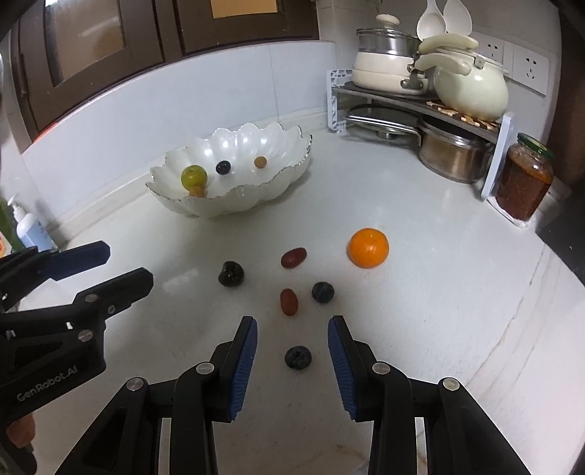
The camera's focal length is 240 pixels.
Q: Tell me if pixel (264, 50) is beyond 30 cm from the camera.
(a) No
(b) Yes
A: b
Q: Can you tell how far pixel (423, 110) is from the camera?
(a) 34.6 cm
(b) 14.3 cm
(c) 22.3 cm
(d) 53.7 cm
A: a
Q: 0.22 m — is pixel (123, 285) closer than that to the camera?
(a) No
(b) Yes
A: b
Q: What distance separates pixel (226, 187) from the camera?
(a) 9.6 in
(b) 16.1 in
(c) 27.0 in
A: b
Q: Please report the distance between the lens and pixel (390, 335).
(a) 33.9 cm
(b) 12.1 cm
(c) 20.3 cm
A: c
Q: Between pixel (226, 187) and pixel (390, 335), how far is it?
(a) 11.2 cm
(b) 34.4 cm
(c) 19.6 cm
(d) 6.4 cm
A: b
